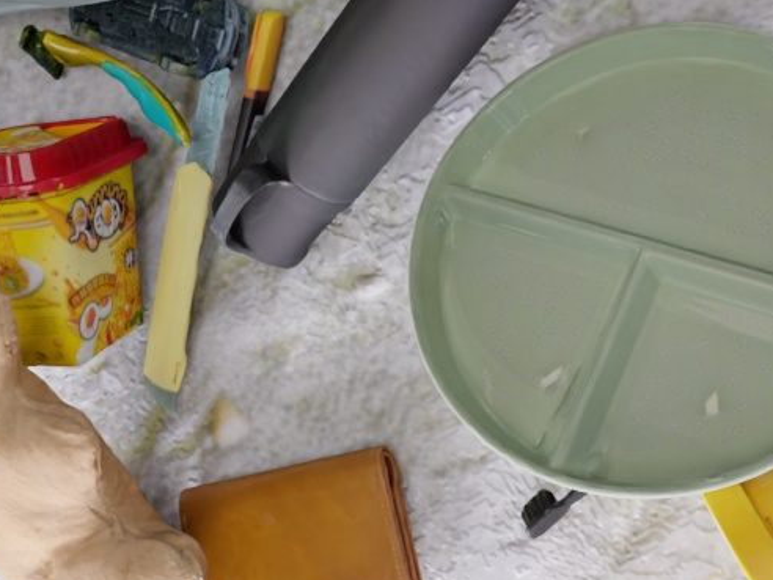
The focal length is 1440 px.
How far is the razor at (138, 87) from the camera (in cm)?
81.5
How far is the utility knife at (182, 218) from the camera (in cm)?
80.5
